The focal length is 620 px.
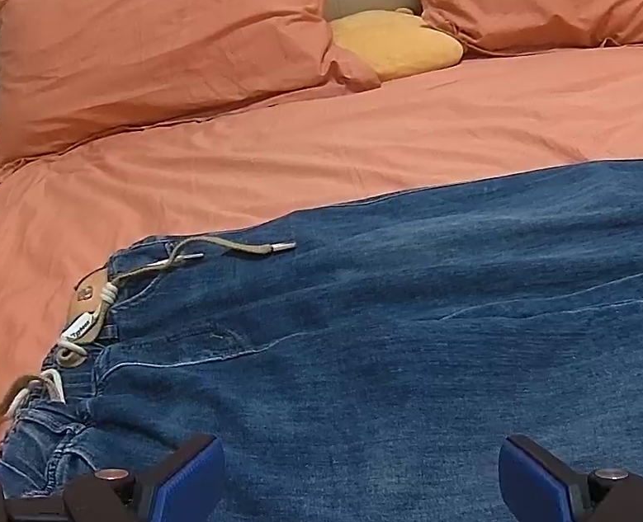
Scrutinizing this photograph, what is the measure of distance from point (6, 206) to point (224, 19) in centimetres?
45.4

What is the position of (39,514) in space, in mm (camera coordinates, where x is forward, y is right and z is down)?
(85, -47, 40)

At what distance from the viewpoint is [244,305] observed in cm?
49.6

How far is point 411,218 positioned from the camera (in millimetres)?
600

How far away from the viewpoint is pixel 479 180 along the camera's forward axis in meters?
0.61

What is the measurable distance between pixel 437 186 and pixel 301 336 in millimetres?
266

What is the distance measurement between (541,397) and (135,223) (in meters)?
0.52

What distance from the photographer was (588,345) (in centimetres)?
40.1

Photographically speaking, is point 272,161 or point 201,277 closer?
point 201,277

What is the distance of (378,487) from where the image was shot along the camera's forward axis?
0.34 m

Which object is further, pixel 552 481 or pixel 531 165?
pixel 531 165

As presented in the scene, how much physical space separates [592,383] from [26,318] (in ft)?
1.71

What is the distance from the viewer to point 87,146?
0.98 metres

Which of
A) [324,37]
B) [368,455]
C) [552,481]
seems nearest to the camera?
[552,481]

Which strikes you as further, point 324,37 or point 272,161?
point 324,37

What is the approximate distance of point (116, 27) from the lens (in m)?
0.96

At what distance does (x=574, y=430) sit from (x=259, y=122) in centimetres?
69.2

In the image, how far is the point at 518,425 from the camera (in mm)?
358

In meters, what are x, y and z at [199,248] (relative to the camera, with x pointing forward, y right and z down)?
(0.574, -0.117, -0.012)

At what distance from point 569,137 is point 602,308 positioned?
341 millimetres

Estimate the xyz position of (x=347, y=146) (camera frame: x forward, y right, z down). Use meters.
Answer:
(0.767, 0.032, -0.147)

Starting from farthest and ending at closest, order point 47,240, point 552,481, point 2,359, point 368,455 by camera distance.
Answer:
point 47,240 > point 2,359 > point 368,455 > point 552,481

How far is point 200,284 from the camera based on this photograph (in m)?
0.53
